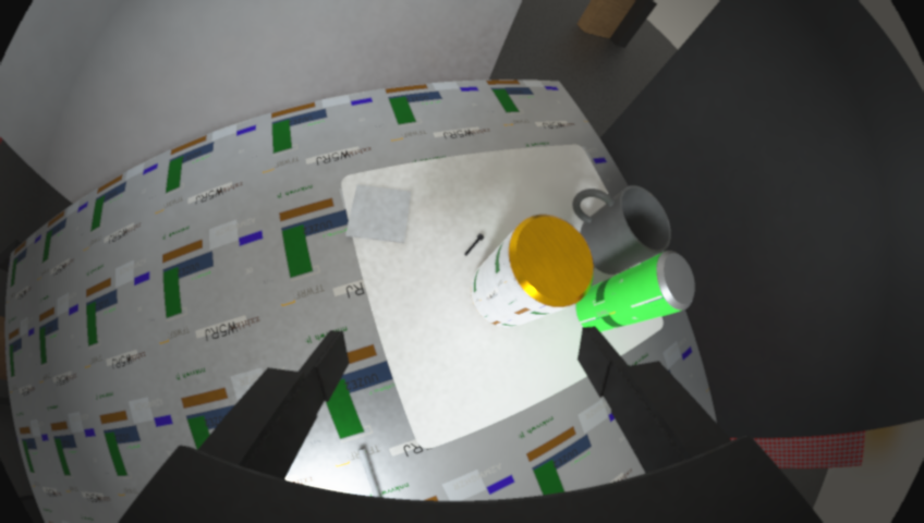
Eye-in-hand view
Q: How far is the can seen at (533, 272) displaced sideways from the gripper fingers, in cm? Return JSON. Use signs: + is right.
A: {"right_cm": 4.9}
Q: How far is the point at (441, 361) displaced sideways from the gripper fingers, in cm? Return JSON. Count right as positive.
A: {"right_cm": -1.9}
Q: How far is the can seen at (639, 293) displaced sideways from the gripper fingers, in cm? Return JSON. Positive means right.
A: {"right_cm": 15.2}
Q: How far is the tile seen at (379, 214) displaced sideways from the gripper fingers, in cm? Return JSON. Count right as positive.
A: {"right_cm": -8.5}
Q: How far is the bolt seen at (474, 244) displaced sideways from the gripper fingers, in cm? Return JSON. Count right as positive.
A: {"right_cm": 1.4}
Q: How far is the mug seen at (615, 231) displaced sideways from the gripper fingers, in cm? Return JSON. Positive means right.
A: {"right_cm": 16.5}
